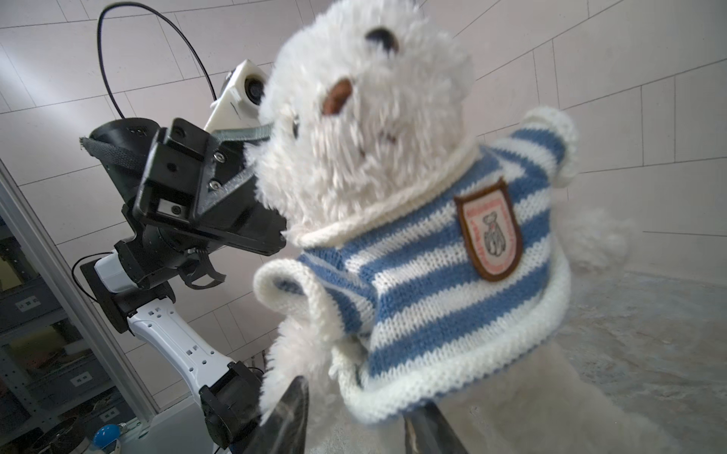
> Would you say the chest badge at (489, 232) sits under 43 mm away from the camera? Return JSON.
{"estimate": false}
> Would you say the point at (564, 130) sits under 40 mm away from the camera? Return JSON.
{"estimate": false}
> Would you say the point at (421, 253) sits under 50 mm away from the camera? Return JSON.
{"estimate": false}
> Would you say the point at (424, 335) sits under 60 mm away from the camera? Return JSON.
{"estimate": false}
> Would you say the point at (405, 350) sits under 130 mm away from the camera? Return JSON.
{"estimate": true}
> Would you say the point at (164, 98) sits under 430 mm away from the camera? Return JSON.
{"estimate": false}
